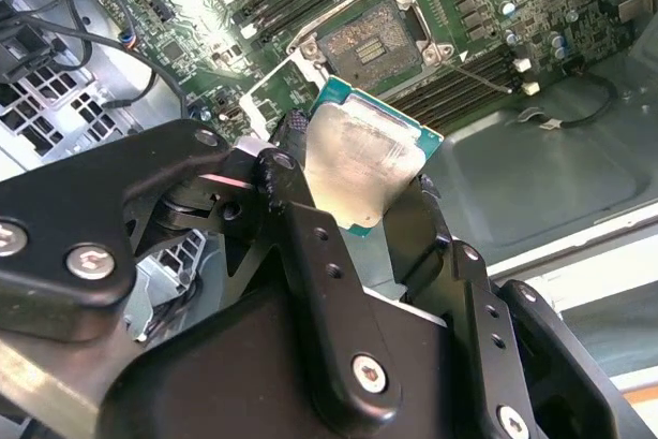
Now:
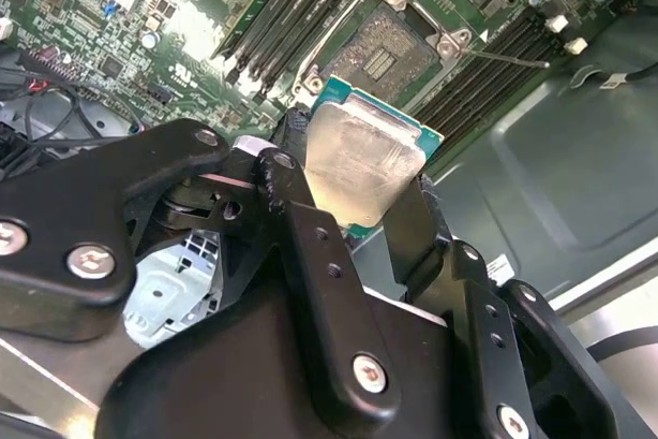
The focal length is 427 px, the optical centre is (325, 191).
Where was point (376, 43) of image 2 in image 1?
[374, 31]
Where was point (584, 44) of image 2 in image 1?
[537, 88]
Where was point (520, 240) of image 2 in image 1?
hidden
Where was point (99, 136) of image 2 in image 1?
[83, 30]
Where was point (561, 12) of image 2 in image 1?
[528, 56]
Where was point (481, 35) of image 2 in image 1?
[461, 55]
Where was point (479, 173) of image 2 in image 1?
[425, 171]
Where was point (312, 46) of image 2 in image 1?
[317, 15]
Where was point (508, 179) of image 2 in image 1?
[449, 181]
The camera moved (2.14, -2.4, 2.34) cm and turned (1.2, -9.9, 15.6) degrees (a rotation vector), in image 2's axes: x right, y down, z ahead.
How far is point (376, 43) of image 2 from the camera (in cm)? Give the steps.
In image 1: (374, 31)
Lens distortion: small
With the camera's turn undone = (374, 31) rotated by (-1.2, 9.9, -15.6) degrees = (404, 20)
Disparity in x = 404 - 376 = 28 px
Pixels from centre = 404 - 325 = 79 px
Depth = (focal length * move right - pixels from centre * move ahead) / disparity = (427 * 2.14 - 79 * 2.34) / 28 = (913.78 - 184.86) / 28 = 728.92 / 28 = 26.0 cm
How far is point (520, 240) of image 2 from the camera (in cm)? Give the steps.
In image 1: hidden, so can't triangulate
Estimated depth: about 22.5 cm
